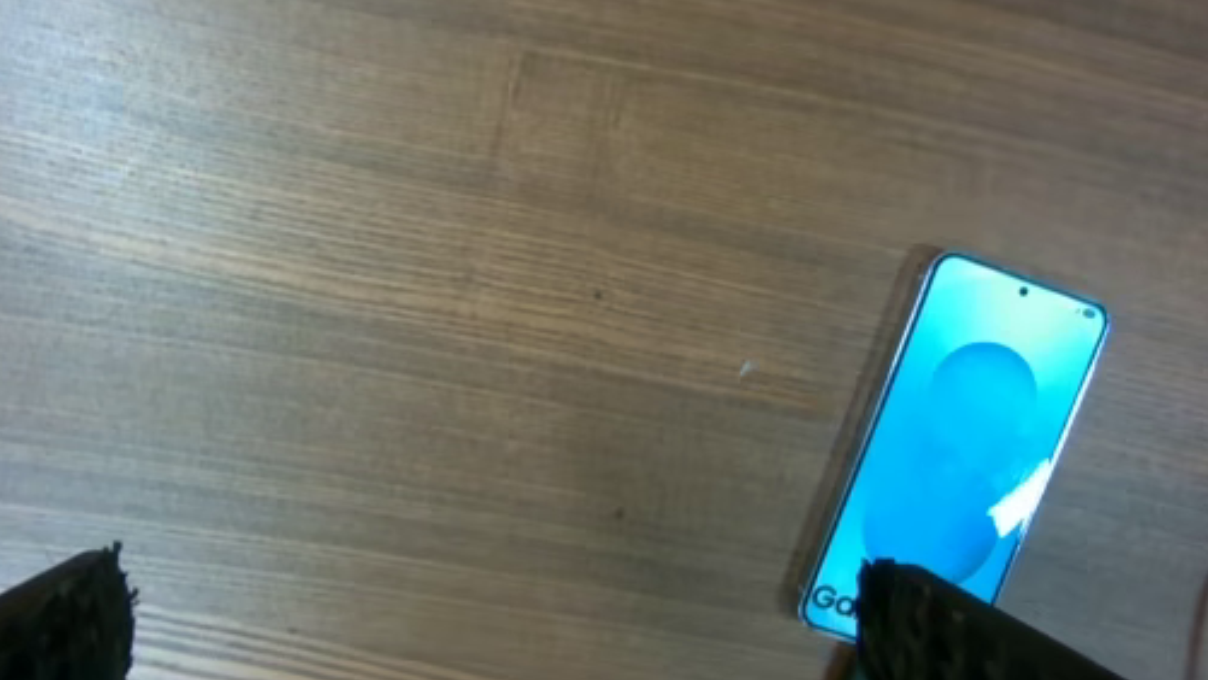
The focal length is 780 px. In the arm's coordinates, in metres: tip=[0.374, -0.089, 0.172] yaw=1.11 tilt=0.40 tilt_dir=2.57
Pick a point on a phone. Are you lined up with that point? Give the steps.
Phone: at (1004, 336)
Where the gripper would land: (483, 388)
Offset right in the picture ≈ 0.187 m
Offset up in the picture ≈ 0.020 m
Picture right, in the arm's axes = (cos(yaw), sin(yaw)) = (cos(1.11), sin(1.11)) = (0.445, 0.896)
Picture up, in the arm's axes = (-sin(yaw), cos(yaw)) = (-0.896, 0.445)
Move = offset right × picture right + offset up × picture up = 0.187 × (0.445, 0.896) + 0.020 × (-0.896, 0.445) = (0.065, 0.176) m
Goal = tip + move = (0.374, -0.089) + (0.065, 0.176) = (0.439, 0.087) m
Length of the move = √(0.065² + 0.176²) = 0.188 m
Lined up (within 0.02 m)? 0.188 ≥ 0.02, so no
